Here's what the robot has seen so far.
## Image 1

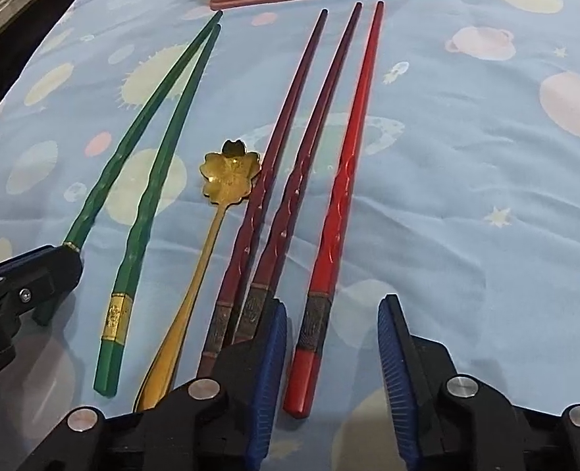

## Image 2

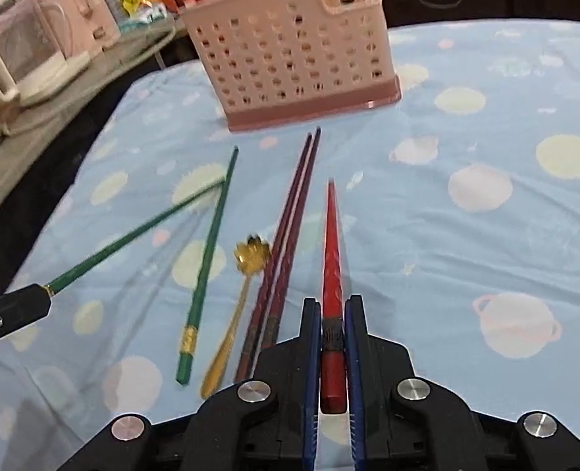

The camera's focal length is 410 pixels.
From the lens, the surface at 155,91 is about 59.7 cm away.
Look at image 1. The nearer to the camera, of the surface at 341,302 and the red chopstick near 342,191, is the surface at 341,302.
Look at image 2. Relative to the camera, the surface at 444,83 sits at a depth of 37.1 cm.
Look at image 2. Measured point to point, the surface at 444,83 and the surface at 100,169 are 42.0 cm apart.
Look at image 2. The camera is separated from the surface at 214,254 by 30.9 cm.
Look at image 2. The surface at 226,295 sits 27.9 cm from the camera.
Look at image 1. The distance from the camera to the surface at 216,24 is 25.9 cm.
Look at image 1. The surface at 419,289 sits 12.8 cm from the camera.
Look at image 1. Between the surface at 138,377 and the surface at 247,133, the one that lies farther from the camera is the surface at 247,133.
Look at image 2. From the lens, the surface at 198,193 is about 36.7 cm away.
